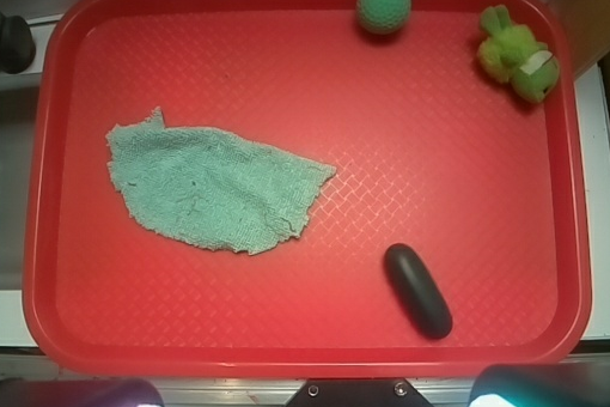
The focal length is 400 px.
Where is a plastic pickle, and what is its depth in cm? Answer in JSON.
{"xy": [416, 287], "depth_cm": 27.1}
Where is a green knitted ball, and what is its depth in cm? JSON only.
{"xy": [384, 5], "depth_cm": 28.5}
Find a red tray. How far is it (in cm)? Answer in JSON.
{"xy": [304, 348], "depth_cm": 28.8}
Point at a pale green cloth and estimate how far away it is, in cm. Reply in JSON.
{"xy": [213, 187], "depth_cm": 29.7}
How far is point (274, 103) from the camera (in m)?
0.304
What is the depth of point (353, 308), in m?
0.290
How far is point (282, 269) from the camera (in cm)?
29.3
